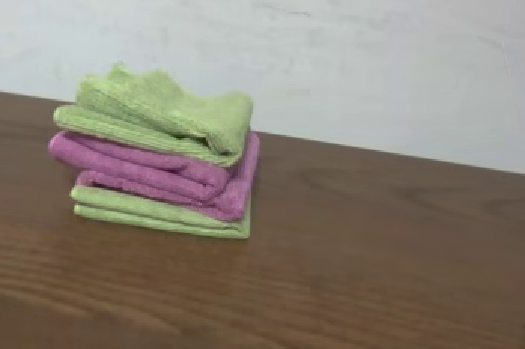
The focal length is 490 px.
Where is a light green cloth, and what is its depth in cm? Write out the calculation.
Position in the image: (134, 109)
Edge pixels: (78, 91), (245, 133)
Size in the image = sqrt((245 - 78)^2 + (133 - 91)^2) = 172 px
True size ≈ 14.0 cm
Depth = focal length * true size / size in the image = 490 * 14.0 / 172 = 39.9 cm
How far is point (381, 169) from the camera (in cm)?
57.4
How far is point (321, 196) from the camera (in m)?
0.505
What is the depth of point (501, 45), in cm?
57.4
